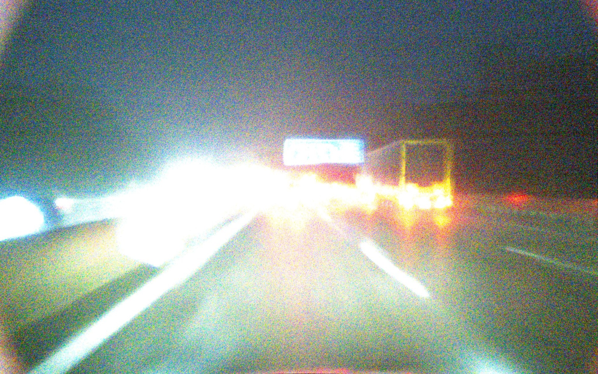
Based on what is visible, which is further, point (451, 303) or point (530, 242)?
point (530, 242)

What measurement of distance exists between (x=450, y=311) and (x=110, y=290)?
485 centimetres

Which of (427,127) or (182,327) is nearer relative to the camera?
(182,327)

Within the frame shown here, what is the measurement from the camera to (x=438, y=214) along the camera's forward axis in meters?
26.0

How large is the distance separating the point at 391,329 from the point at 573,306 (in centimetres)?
279

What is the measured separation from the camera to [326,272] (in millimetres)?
8857

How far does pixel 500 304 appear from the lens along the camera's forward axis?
6592 millimetres

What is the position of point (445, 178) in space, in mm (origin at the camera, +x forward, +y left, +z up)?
(26066, -7341, 263)

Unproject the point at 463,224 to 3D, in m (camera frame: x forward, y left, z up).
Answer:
(25.82, -8.21, -1.99)

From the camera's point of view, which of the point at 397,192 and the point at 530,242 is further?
the point at 397,192

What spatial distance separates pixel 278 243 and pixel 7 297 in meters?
8.37

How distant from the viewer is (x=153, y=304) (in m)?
6.49

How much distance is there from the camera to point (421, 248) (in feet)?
41.7

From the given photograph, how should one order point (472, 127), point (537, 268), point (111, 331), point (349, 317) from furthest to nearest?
point (472, 127) > point (537, 268) > point (349, 317) > point (111, 331)

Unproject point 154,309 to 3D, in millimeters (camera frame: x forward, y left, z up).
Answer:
(6239, 1848, -1482)

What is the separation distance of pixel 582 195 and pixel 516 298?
1069 inches

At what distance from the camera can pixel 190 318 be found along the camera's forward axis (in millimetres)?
5781

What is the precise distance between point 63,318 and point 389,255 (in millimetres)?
7018

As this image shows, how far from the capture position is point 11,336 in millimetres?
4999

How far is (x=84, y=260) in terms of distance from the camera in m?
7.34

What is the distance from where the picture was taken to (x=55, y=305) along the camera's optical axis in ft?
19.7

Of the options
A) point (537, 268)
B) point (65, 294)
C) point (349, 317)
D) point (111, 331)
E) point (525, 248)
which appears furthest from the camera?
point (525, 248)

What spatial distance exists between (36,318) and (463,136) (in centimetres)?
2367
